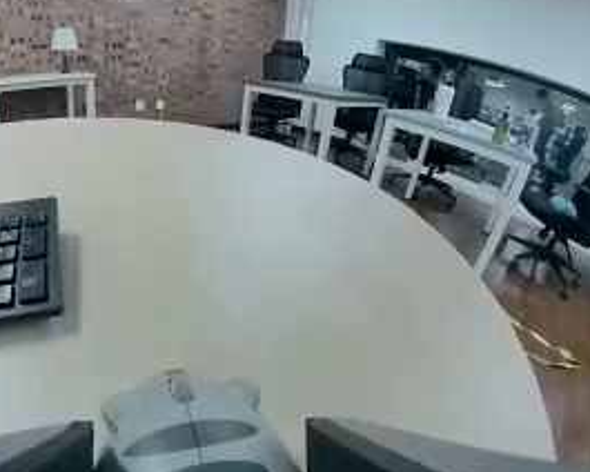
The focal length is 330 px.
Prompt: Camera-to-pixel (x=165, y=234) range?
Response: Approximately 26 cm

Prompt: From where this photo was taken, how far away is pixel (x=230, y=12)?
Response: Approximately 342 cm

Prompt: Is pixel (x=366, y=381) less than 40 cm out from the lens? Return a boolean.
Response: True

